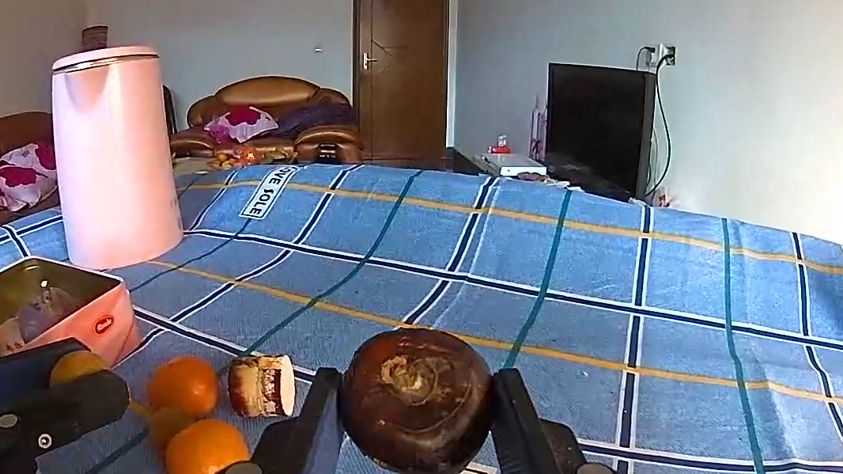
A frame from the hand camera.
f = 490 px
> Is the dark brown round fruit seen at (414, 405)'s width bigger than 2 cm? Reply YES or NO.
YES
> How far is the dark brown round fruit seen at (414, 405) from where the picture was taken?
10.6 cm
